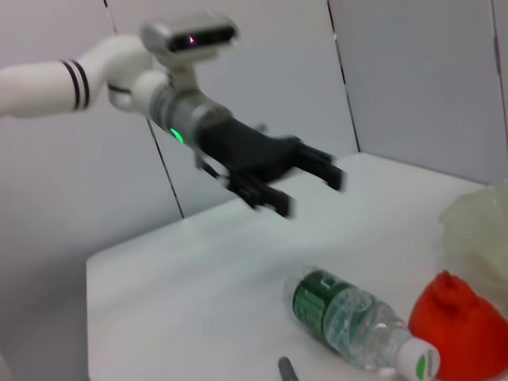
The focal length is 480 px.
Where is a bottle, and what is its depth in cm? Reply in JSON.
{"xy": [343, 315], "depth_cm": 43.6}
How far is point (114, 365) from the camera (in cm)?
54.7
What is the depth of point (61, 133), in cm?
84.9
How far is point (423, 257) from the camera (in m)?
0.583
